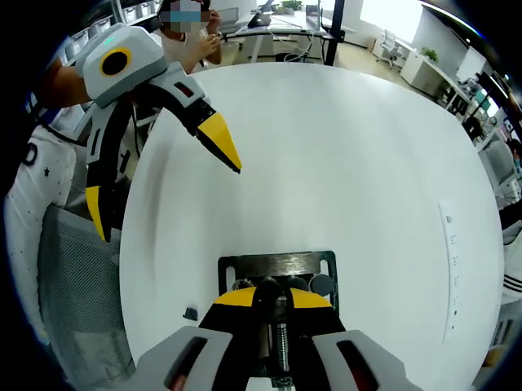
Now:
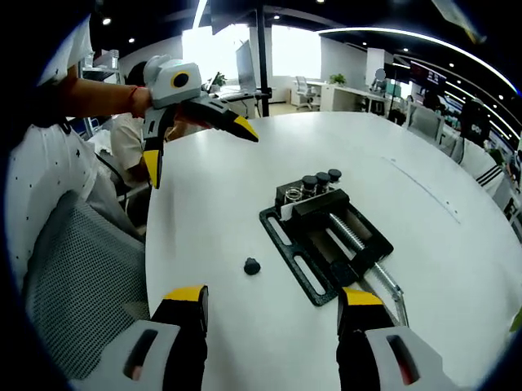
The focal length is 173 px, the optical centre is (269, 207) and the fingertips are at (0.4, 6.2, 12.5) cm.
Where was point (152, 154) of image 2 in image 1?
[93, 193]
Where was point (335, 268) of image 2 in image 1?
[260, 366]
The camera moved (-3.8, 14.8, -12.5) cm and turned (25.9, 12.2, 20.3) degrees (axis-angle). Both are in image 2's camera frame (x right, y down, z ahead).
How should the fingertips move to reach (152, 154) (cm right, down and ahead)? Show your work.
Match in image 1: (93, 193)
Lens distortion: too large to triangulate
Depth ≈ 16.8 cm
Right of the camera ≈ -14.1 cm
Down from the camera ≈ -6.4 cm
Offset = (right, down, depth) − fingertips = (-14.1, -6.4, 16.8) − (0.4, 6.2, 12.5) = (-14.5, -12.6, 4.3) cm
Would the fingertips close on that exact spot? no
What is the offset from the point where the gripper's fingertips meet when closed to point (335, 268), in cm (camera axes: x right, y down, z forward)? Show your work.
Match in image 1: (260, 366)
Lens distortion: too large to triangulate
Depth ≈ 16.5 cm
Right of the camera ≈ 7.0 cm
Down from the camera ≈ 6.5 cm
Offset = (right, down, depth) − fingertips = (7.0, 6.5, 16.5) − (0.4, 6.2, 12.5) = (6.6, 0.3, 4.0) cm
Would the fingertips close on that exact spot? no
